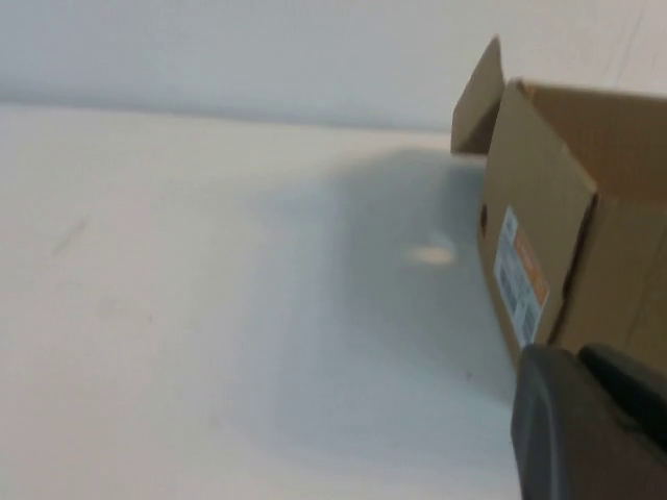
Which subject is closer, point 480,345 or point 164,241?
point 480,345

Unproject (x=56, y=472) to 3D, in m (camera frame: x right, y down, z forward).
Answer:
(-0.128, 0.098, 0.299)

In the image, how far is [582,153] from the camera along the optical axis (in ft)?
1.62

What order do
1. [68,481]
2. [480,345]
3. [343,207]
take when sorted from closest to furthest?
[68,481], [480,345], [343,207]

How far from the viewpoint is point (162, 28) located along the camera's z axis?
0.72 meters

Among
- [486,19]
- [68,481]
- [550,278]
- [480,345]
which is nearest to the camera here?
[68,481]

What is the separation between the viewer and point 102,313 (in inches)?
16.01

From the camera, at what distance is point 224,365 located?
0.37 metres

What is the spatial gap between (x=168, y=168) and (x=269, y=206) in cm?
12.3

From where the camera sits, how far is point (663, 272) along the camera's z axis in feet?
1.03

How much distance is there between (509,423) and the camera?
0.35 metres

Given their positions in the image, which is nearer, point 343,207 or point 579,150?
point 579,150

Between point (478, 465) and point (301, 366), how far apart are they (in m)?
0.12

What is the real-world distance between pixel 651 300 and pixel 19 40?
2.356ft

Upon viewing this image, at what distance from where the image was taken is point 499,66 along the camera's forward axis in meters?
0.52

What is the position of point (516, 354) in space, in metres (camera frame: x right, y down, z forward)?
(0.115, 0.056, 0.393)

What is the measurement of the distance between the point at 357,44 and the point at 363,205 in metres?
0.25

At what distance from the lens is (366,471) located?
0.31 meters

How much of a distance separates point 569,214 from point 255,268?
0.23 meters

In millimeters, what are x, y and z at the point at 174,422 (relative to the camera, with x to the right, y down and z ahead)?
(-81, 83, 331)

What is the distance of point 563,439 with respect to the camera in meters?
0.08

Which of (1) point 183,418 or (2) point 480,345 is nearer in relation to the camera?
(1) point 183,418

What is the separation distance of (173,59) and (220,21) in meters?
0.07
